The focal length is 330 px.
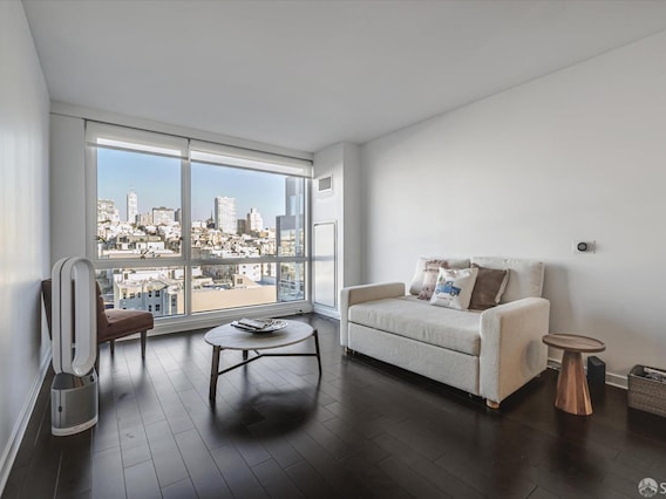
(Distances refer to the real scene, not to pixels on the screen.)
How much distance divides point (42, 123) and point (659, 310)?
206 inches

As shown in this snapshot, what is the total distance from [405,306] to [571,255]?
1.46 meters

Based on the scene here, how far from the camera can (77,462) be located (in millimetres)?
1703

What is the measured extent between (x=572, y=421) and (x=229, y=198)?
14.3 feet

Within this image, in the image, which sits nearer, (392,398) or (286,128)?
(392,398)

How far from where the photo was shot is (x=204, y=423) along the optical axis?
2.04 m

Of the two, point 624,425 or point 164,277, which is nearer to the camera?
point 624,425

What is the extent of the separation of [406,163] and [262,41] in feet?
7.48

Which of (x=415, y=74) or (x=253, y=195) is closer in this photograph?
(x=415, y=74)

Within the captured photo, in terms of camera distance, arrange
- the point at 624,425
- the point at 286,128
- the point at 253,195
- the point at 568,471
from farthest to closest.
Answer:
the point at 253,195, the point at 286,128, the point at 624,425, the point at 568,471

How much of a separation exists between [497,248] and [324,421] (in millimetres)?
2307

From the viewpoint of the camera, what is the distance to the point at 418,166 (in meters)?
3.99

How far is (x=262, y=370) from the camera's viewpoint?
289 centimetres

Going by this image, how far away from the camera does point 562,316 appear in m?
2.77

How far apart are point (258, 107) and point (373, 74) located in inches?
52.7

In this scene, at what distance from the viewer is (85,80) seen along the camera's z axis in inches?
119

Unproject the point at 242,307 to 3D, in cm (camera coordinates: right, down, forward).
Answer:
(-128, 82, 470)

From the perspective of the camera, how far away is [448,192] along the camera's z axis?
365 cm

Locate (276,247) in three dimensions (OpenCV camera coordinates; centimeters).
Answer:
(-87, -3, 509)

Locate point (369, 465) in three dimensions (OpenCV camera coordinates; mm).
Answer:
(186, 1075, 1633)

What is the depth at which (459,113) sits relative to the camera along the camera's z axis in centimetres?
351

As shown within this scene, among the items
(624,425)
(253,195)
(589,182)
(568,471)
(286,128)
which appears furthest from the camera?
(253,195)

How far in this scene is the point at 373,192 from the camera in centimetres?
465
